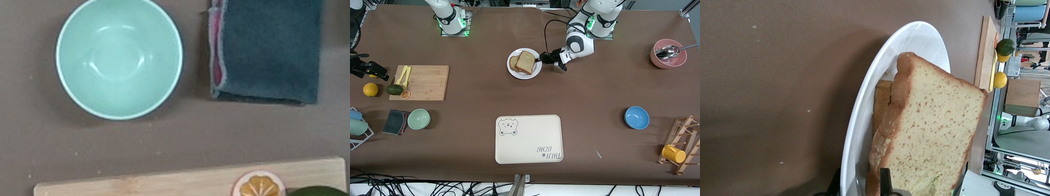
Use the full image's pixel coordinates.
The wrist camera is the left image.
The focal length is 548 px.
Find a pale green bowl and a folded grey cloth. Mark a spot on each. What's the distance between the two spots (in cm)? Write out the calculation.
Pale green bowl: at (120, 54), depth ≈ 55.8 cm
Folded grey cloth: at (270, 33), depth ≈ 55.8 cm
Offset in the image plane ≈ 15.5 cm
Depth offset = 55.8 - 55.8 = 0.0 cm
Straight-line distance = sqrt(offset in the image plane^2 + depth offset^2) = sqrt(15.5^2 + 0.0^2) = 15.5 cm
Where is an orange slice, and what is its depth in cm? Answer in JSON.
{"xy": [259, 195], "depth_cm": 57.2}
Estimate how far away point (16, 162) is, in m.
0.579
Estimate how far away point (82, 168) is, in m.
0.582
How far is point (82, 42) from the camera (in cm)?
54.6
